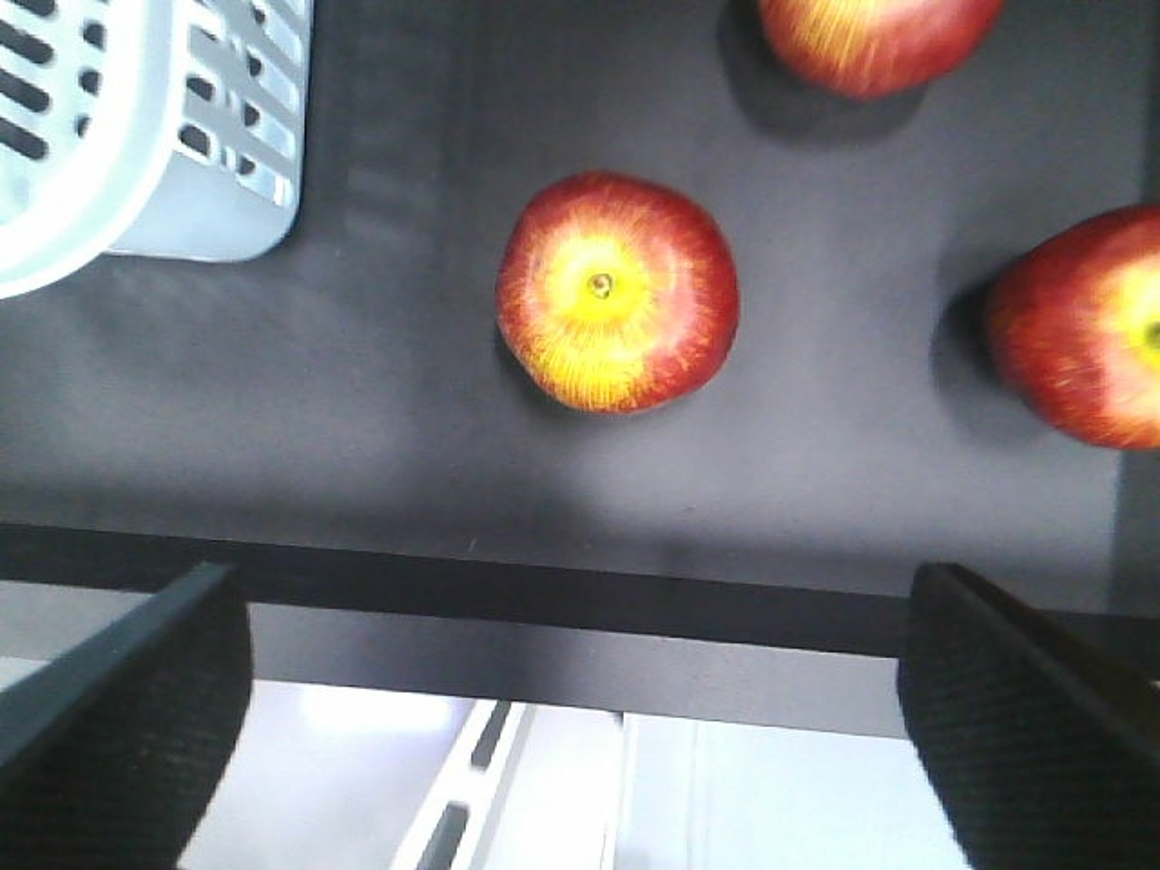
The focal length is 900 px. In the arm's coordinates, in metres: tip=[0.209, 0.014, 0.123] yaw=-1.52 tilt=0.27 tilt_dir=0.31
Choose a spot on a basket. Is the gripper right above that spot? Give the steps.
Basket: pixel (154, 113)
Where the gripper would land: (621, 431)
Offset right in the image ≈ -0.104 m
Offset up in the image ≈ 0.085 m
Image right, in the arm's axes = (cos(yaw), sin(yaw)) = (cos(-1.52), sin(-1.52)) = (0.051, -0.999)
Image up, in the arm's axes = (-sin(yaw), cos(yaw)) = (0.999, 0.051)
Move = offset right * image right + offset up * image up = -0.104 * (0.051, -0.999) + 0.085 * (0.999, 0.051) = (0.080, 0.108) m
Target = tip + move = (0.209, 0.014) + (0.080, 0.108) = (0.289, 0.122) m
Distance to move = sqrt(0.080^2 + 0.108^2) = 0.134 m
Lined up (within 0.02 m)? 0.134 >= 0.02, so no
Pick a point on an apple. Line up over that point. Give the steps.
Apple: pixel (618, 303)
Where the gripper would land: (621, 431)
Offset right in the image ≈ -0.001 m
Offset up in the image ≈ 0.046 m
Image right, in the arm's axes = (cos(yaw), sin(yaw)) = (cos(-1.52), sin(-1.52)) = (0.051, -0.999)
Image up, in the arm's axes = (-sin(yaw), cos(yaw)) = (0.999, 0.051)
Move = offset right * image right + offset up * image up = -0.001 * (0.051, -0.999) + 0.046 * (0.999, 0.051) = (0.046, 0.003) m
Target = tip + move = (0.209, 0.014) + (0.046, 0.003) = (0.255, 0.017) m
Distance to move = sqrt(0.046^2 + 0.003^2) = 0.046 m
Lined up already (within 0.02 m)? 0.046 >= 0.02, so no
